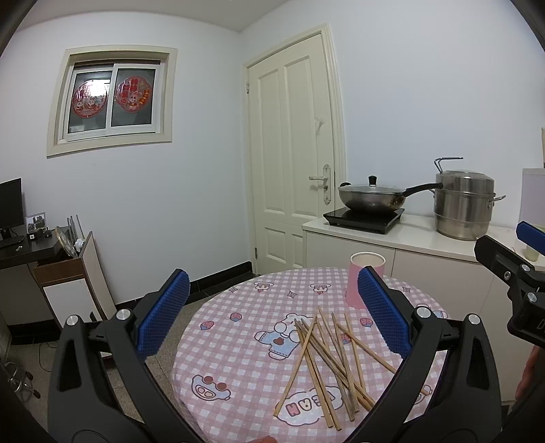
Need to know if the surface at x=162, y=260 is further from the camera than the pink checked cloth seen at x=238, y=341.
yes
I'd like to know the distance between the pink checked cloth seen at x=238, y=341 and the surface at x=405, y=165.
about 105.6 cm
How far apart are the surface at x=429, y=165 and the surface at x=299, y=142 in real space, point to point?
about 85.8 cm
